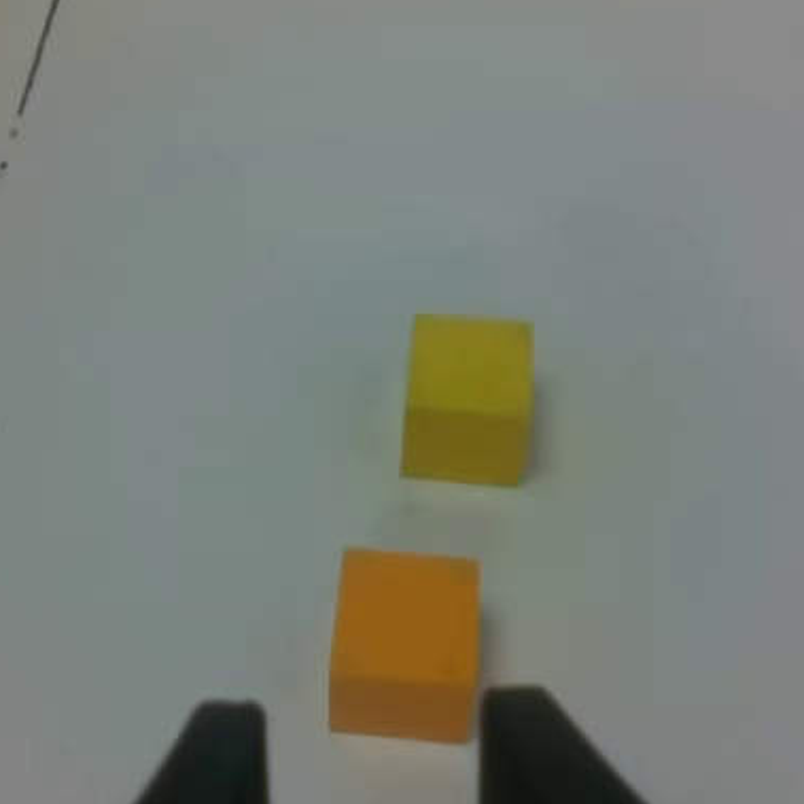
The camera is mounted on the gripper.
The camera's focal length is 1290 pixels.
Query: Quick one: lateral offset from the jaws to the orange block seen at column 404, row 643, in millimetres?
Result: 28 mm to the right
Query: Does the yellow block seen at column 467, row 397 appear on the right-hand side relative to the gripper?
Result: yes
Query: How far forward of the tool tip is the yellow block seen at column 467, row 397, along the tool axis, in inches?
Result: 11.2 in
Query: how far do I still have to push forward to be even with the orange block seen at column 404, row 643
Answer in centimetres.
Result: 21.1 cm
